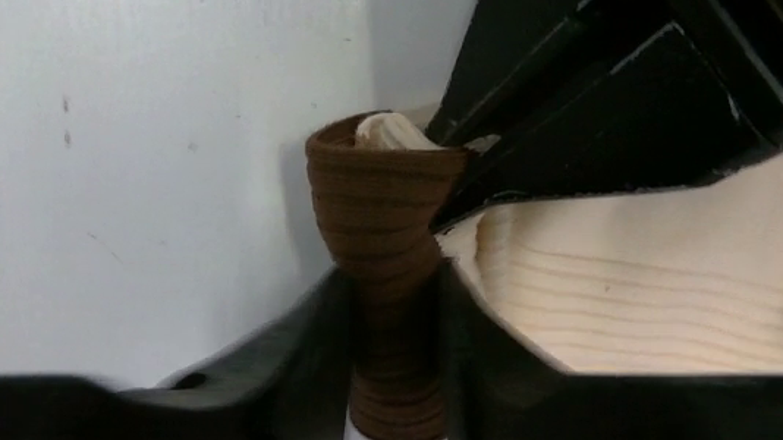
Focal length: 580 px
After a left-right flip of the image, is the ribbed cream fabric sock at (x=679, y=282) to the right or left of the brown cuff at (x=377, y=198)?
1: right 2: left
2

If the brown cuff were mistakenly moved to exactly where the ribbed cream fabric sock at (x=679, y=282) is, would it shift to the right or left?
1: right 2: left
1

